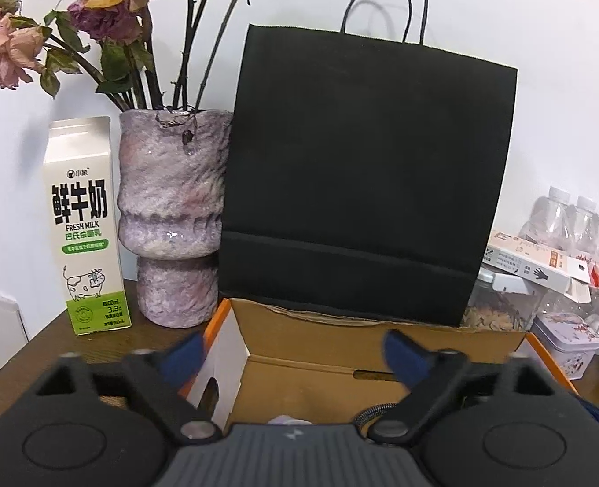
Query: Which sits closer to the camera, pixel (250, 194) or pixel (26, 195), in this frame? Reply in plain English.
Result: Pretty sure it's pixel (250, 194).
Query: Which sits closer to the camera, pixel (387, 27) or pixel (143, 58), in this frame? Reply in plain English.
Result: Pretty sure it's pixel (143, 58).
Query: need distance pixel (226, 204) to pixel (184, 135)
(in mm) Reply in plain English.
Result: Just about 75 mm.
Query: 420 mm: is pixel (226, 204) farther than that from the camera?
Result: Nope
Query: What's the distance from my viewpoint to pixel (184, 135) (mm)? Reply in plain English.
Result: It's roughly 263 mm from the lens.
Query: depth of pixel (56, 329)
(in mm) Reply in plain English.
Result: Approximately 300 mm.
Query: So how far is pixel (387, 27) from pixel (56, 329) (mm)? Reply in plain English.
Result: Roughly 529 mm.
